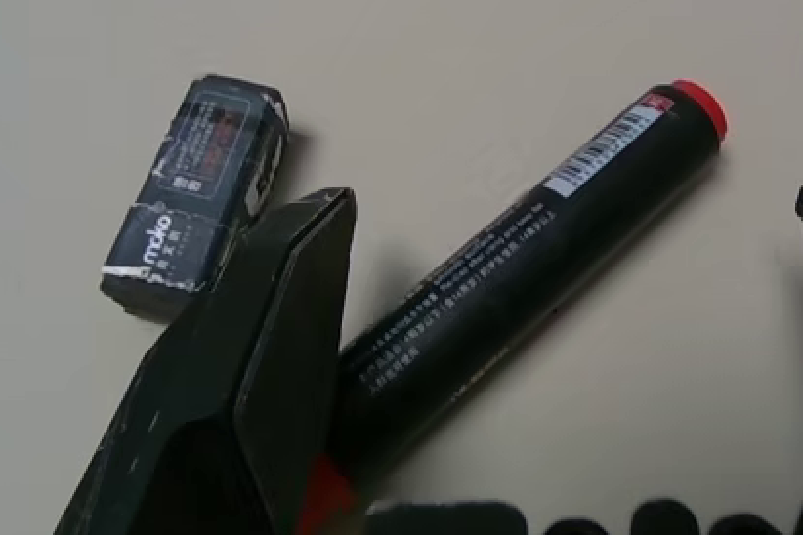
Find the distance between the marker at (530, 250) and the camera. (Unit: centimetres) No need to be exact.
13 centimetres

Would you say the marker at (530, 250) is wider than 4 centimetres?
no

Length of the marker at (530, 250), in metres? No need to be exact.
0.09 metres

